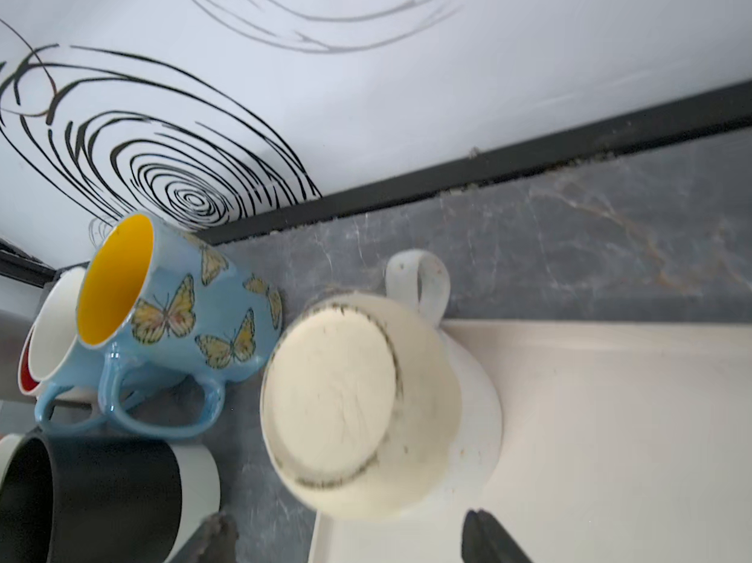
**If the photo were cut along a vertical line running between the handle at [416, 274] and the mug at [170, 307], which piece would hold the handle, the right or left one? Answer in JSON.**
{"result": "right"}

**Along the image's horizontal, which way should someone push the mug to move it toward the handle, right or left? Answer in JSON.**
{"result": "right"}

